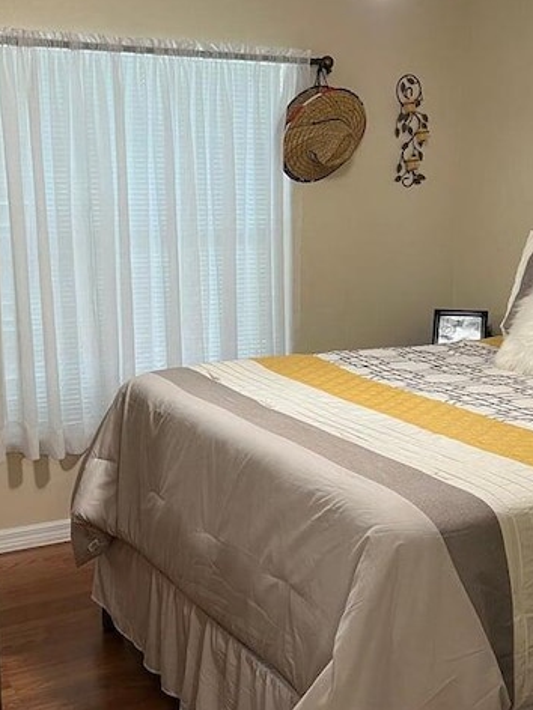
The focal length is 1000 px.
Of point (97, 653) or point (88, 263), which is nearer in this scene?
point (97, 653)

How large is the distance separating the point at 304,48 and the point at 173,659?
8.92 feet

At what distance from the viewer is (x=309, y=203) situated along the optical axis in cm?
447

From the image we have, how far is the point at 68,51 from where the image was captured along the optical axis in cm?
380

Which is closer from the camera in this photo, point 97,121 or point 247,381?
point 247,381

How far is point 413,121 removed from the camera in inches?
184

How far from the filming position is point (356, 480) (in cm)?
210

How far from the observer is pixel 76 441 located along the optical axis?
406 cm

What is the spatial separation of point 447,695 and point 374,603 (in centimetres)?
22

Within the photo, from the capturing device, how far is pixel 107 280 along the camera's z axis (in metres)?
4.00

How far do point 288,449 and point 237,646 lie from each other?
51cm

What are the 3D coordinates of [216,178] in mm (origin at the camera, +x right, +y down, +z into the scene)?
(-210, -736, 4167)

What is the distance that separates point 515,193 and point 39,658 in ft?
9.44

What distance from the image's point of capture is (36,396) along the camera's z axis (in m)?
3.94

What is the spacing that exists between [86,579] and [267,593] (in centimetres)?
169

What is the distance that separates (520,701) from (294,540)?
0.55m

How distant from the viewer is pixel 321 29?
4.38m

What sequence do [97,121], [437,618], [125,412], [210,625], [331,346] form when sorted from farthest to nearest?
1. [331,346]
2. [97,121]
3. [125,412]
4. [210,625]
5. [437,618]

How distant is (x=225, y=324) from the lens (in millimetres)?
4277

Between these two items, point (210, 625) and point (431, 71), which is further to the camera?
point (431, 71)

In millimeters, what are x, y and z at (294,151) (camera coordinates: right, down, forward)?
(119, -870, 4277)

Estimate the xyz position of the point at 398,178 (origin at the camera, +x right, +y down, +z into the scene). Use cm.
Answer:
(62, -83, 470)

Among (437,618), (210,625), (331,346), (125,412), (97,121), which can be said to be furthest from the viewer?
(331,346)
